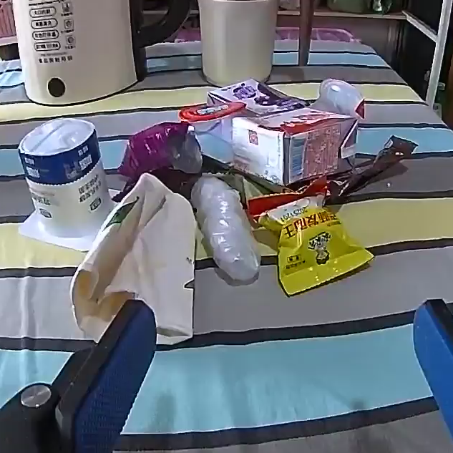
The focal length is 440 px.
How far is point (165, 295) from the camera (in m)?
0.203
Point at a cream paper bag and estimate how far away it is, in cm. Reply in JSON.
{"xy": [142, 260], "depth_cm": 21.4}
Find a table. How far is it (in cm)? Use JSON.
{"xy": [220, 376], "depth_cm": 18.2}
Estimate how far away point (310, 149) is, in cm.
27.1
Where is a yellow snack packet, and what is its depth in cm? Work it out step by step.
Pixel: (318, 242)
Endpoints: (299, 199), (330, 280)
Span in pixels = sqrt((330 - 299)^2 + (280 - 199)^2) = 87 px
Physical span: about 4.7 cm
Depth = focal length * physical span / span in pixels = 440 * 4.7 / 87 = 23.8 cm
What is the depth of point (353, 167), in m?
0.308
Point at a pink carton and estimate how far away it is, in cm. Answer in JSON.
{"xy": [293, 145], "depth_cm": 25.9}
